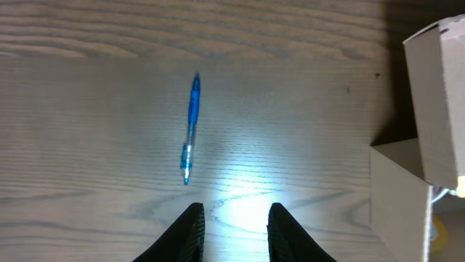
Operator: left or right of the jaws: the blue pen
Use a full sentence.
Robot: In this image, the blue pen sits on the gripper's left.
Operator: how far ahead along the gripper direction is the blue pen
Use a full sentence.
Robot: The blue pen lies ahead of the gripper tips, along the gripper axis, by 199 millimeters.
